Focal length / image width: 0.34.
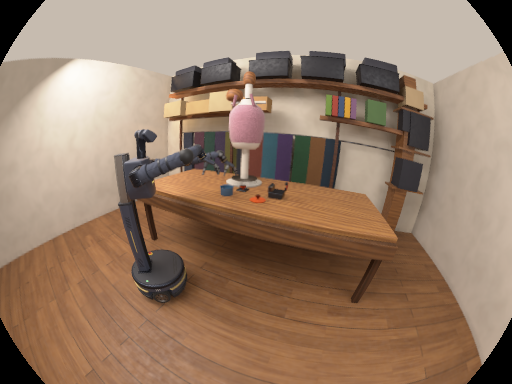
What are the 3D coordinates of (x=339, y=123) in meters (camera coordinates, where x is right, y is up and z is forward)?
(1.282, 1.052, 2.281)

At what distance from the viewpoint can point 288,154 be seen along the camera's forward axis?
278.8cm

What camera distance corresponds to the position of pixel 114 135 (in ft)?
7.958

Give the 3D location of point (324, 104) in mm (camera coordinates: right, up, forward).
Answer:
(1147, 1465, 2464)

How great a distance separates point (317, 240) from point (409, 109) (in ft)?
7.882

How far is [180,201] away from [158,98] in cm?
325.7

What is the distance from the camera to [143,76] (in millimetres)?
2590

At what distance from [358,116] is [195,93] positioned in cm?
304.2

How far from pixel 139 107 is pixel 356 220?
422.1 cm

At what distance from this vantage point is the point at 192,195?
1575 mm

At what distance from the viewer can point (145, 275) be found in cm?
114.8

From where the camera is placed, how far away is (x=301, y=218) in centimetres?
124.2

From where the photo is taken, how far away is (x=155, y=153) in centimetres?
356.4

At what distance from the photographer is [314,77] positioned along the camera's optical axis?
1.940 meters

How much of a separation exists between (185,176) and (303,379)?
2574 mm

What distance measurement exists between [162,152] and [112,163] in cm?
140.8

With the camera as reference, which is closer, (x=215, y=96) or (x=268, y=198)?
(x=268, y=198)

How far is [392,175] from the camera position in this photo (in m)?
2.166

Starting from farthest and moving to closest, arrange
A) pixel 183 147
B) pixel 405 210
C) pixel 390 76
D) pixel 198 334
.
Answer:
pixel 183 147 > pixel 405 210 > pixel 390 76 > pixel 198 334

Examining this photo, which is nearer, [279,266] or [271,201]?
[271,201]

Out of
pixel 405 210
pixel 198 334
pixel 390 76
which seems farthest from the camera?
pixel 405 210

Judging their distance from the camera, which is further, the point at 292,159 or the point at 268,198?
the point at 292,159

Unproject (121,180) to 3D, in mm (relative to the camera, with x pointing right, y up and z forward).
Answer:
(-935, 80, 938)
